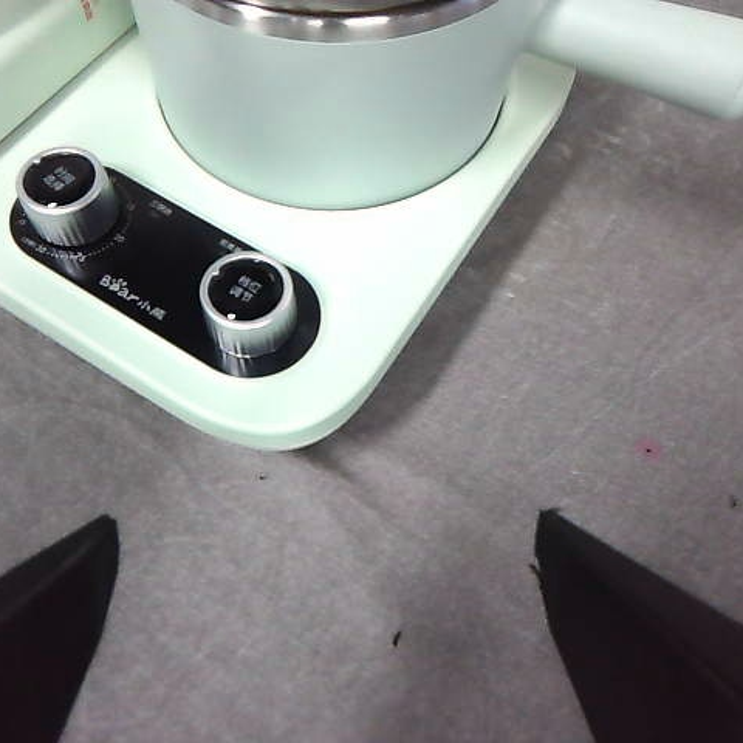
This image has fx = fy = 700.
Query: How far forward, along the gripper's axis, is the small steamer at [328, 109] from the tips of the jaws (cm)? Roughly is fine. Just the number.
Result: 15
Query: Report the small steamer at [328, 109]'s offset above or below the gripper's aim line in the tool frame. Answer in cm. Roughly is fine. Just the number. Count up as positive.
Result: 7
